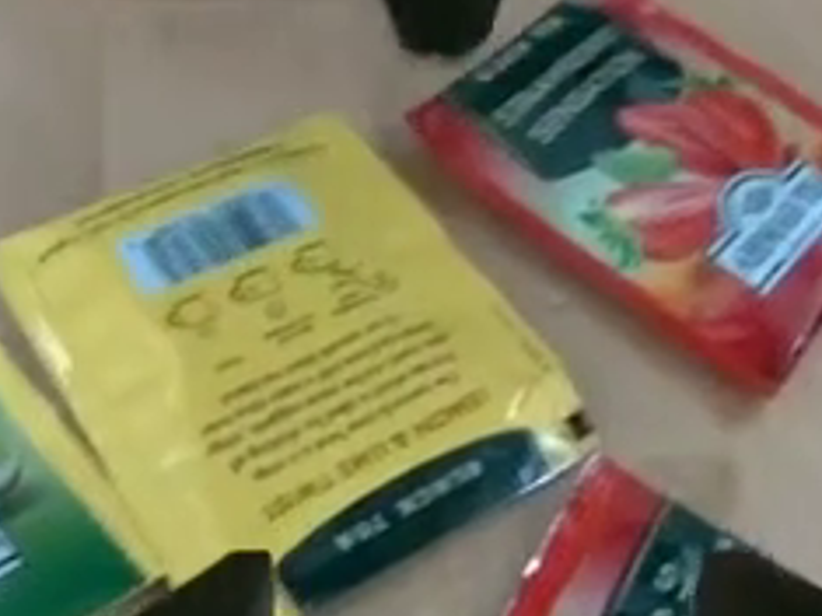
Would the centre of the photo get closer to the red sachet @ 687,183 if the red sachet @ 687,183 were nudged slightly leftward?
Yes.
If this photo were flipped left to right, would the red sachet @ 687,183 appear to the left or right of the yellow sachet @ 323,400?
Left.
